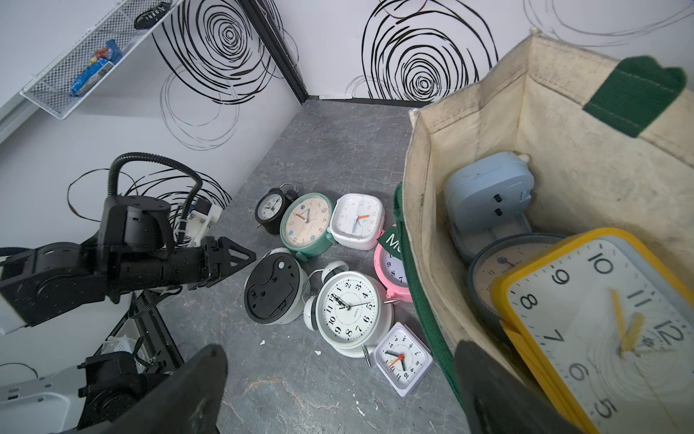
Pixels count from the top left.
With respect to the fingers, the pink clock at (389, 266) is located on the right.
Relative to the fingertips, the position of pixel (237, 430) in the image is lower.
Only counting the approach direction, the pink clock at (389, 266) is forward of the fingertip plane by 25 cm.
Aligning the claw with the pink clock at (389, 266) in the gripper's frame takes 8 cm to the right and 15 cm down.
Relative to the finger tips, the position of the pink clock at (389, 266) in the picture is higher.
